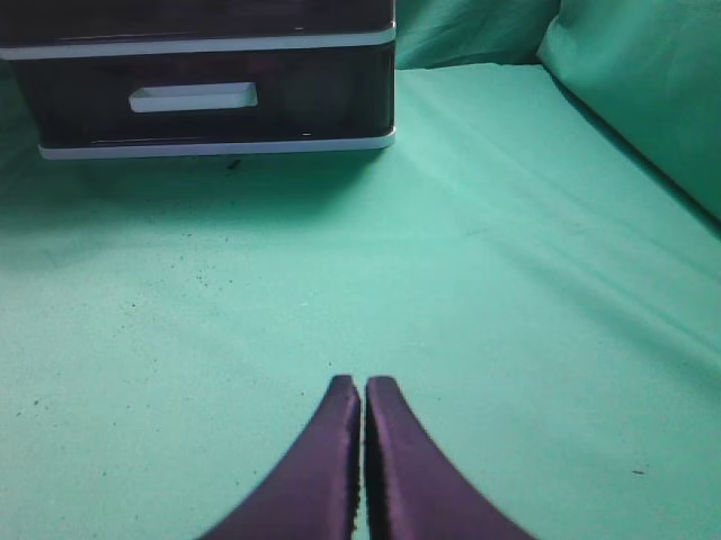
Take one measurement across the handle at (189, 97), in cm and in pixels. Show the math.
Physical size ≈ 10.0 cm
Endpoints: (130, 100), (256, 94)
Size in the image = √((256 − 130)² + (100 − 94)²) = 126 px
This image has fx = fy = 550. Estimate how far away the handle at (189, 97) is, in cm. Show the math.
Depth = focal length × physical size ÷ size in the image = 550 × 10.0 ÷ 126 = 43.7 cm
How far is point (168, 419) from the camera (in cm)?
27.5
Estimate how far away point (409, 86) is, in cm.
60.6
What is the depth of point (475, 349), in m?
0.300
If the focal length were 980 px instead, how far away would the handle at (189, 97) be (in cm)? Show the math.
Depth = focal length × physical size ÷ size in the image = 980 × 10.0 ÷ 126 = 77.8 cm
